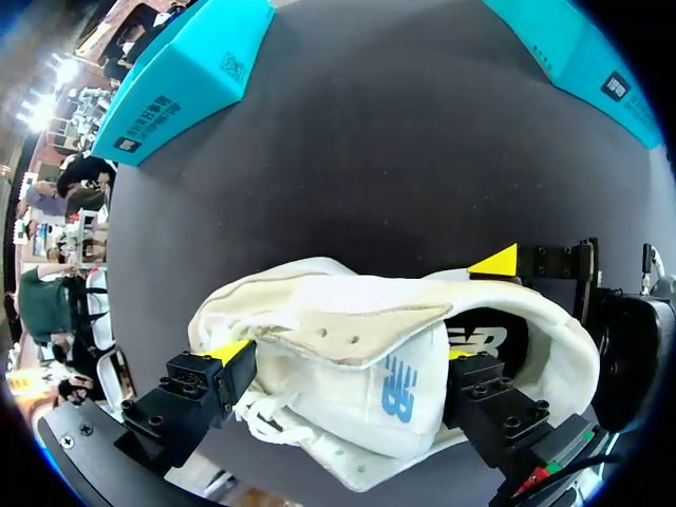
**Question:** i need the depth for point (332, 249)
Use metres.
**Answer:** around 0.185 metres

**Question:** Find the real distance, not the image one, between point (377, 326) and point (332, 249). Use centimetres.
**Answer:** around 11.7 centimetres

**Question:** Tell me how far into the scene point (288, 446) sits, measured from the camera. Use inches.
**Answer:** around 7.9 inches

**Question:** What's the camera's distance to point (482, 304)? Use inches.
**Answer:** around 3.2 inches

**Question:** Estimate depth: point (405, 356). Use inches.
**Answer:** around 2.8 inches

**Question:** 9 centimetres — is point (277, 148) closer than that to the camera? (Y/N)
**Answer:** N

